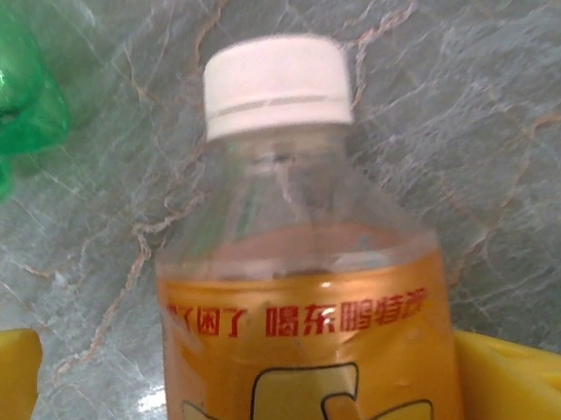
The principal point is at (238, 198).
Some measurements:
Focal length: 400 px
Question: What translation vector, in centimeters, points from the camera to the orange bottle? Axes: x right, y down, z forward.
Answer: [1.1, 1.7, 6.5]

